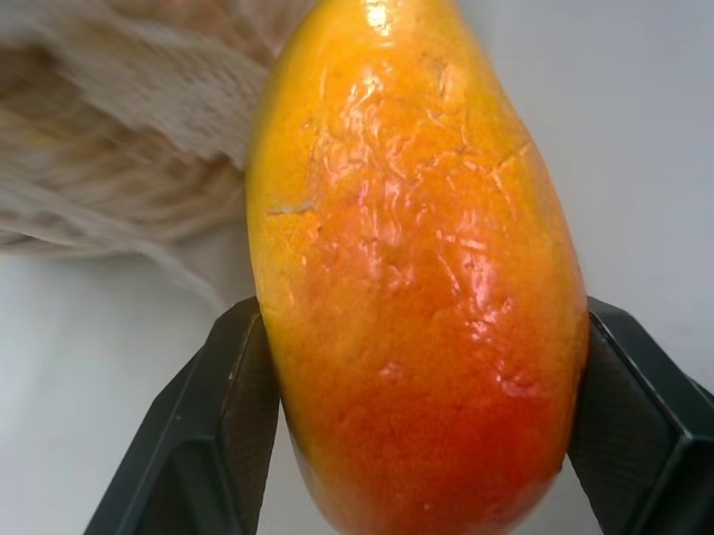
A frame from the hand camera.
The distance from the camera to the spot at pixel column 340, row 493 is 6.7 cm.
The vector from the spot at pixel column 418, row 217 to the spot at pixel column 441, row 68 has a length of 2.3 cm.
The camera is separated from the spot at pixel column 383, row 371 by 6.1 cm.
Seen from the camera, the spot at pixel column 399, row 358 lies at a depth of 6.1 cm.
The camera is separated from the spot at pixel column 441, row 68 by 6.4 cm.
